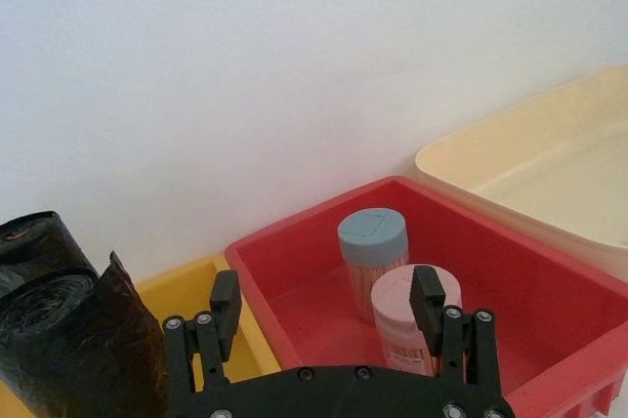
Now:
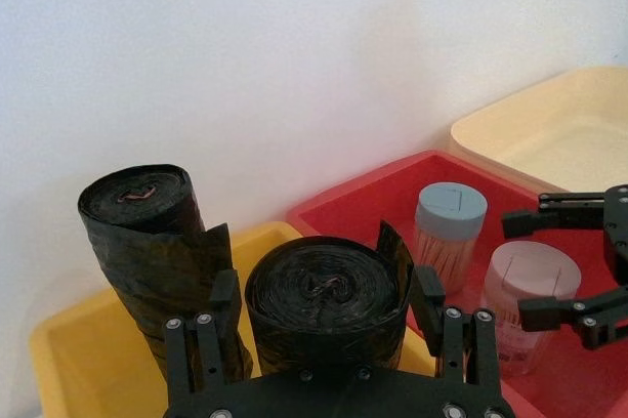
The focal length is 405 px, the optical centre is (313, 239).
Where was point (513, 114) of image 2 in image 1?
[510, 129]
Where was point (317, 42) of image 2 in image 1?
[228, 89]
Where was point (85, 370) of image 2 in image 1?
hidden
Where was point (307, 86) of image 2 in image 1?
[227, 130]
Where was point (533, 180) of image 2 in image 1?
[477, 199]
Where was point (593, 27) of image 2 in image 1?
[616, 21]
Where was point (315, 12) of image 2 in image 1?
[219, 64]
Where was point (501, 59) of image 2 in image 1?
[479, 75]
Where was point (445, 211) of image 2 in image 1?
[356, 238]
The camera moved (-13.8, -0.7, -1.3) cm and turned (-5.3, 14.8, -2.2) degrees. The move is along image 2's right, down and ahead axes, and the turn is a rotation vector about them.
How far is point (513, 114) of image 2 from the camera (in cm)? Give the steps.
Match in image 1: (510, 129)
Lens distortion: small
Without the rotation = (510, 129) rotated by (5.3, -14.8, 2.2) degrees = (401, 104)
Disparity in x = 401 − 513 = -112 px
Pixels from centre = 401 − 313 = 88 px
Depth = (focal length × move right − pixels from centre × move ahead) / disparity = (405 × (-13.8) − 88 × (-1.3)) / (-112) = (-5589 − (-114.4)) / (-112) = -5474.6 / (-112) = 48.9 cm
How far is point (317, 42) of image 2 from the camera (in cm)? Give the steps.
Match in image 1: (228, 89)
Lens distortion: small
Without the rotation = (228, 89) rotated by (5.3, -14.8, 2.2) degrees = (111, 22)
Disparity in x = 111 − 317 = -206 px
Pixels from centre = 111 − 313 = -202 px
Depth = (focal length × move right − pixels from centre × move ahead) / disparity = (405 × (-13.8) − (-202) × (-1.3)) / (-206) = (-5589 − 262.6) / (-206) = -5851.6 / (-206) = 28.4 cm
